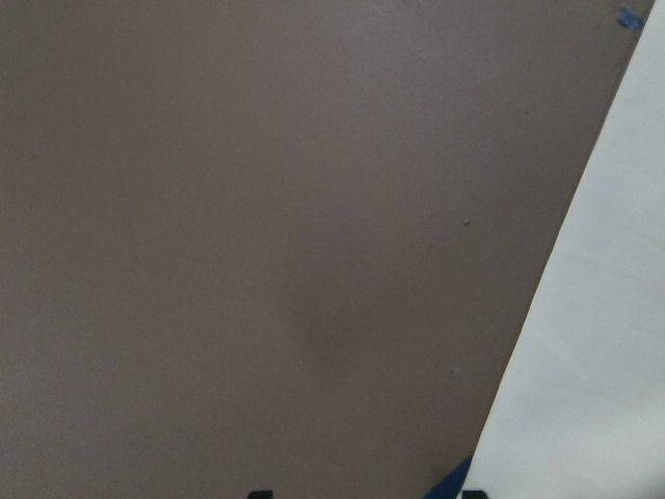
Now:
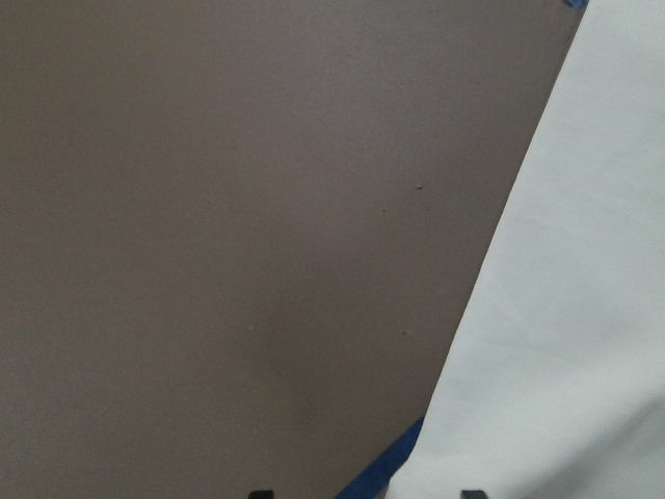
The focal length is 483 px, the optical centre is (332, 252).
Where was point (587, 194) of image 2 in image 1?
[642, 230]
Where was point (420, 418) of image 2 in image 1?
[468, 457]
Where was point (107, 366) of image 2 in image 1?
[168, 397]
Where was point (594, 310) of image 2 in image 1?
[648, 352]
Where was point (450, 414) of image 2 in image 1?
[498, 455]
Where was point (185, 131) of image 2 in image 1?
[237, 167]
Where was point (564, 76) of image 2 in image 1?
[618, 104]
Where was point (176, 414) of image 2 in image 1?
[232, 445]
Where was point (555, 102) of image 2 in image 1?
[608, 132]
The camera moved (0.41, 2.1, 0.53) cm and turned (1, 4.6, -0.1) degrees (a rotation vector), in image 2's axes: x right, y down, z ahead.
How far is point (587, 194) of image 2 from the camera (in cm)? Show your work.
Same point in image 1: (642, 230)
Lens distortion: small
Without the rotation = (642, 230) rotated by (-1, -4.6, 0.1) degrees = (590, 240)
Shift in y = 240 − 194 = 46 px
Pixels from centre = 240 − 252 = -12 px
Depth = (focal length × move down − pixels from centre × move ahead) / shift = (483 × 2.1 − (-12) × 0.53) / 46 = (1014.3 − (-6.36)) / 46 = 1020.66 / 46 = 22.2 cm
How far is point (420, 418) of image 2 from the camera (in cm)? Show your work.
Same point in image 1: (468, 457)
Lens distortion: small
Without the rotation = (468, 457) rotated by (-1, -4.6, 0.1) degrees = (427, 463)
Shift in y = 463 − 418 = 45 px
Pixels from centre = 463 − 252 = 211 px
Depth = (focal length × move down − pixels from centre × move ahead) / shift = (483 × 2.1 − 211 × 0.53) / 45 = (1014.3 − 111.83) / 45 = 902.47 / 45 = 20.1 cm
